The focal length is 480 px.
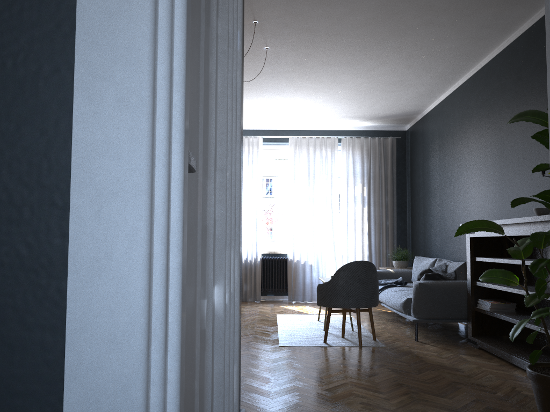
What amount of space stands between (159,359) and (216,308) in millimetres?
928

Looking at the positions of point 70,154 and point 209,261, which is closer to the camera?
point 70,154

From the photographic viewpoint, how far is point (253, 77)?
5838 mm

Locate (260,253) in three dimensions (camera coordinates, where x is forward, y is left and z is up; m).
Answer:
(7.97, 0.25, -0.67)

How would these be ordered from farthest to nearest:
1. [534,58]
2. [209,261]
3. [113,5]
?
[534,58], [209,261], [113,5]

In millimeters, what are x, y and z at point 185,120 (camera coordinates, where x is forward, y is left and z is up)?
(507, 96, 99)

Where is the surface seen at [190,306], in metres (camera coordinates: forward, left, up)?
(1.13, 0.20, -0.22)

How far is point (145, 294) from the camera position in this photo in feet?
1.52

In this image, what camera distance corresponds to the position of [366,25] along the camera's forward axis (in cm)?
444

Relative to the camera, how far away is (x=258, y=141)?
8.03 m

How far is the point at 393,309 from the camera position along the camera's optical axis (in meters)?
5.47

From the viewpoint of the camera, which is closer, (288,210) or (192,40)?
(192,40)

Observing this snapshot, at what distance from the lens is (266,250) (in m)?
8.12

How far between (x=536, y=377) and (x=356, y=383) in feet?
3.92

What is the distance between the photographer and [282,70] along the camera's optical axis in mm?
5596

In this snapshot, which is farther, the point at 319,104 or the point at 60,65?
the point at 319,104

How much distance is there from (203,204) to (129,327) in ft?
2.72

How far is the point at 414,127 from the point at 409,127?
11.6 inches

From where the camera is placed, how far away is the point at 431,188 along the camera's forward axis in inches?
274

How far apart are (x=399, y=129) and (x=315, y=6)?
4.58 metres

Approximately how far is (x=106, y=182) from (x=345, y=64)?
530 cm

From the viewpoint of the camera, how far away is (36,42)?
1.66ft

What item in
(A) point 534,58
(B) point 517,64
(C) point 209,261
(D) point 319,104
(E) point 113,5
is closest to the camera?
(E) point 113,5
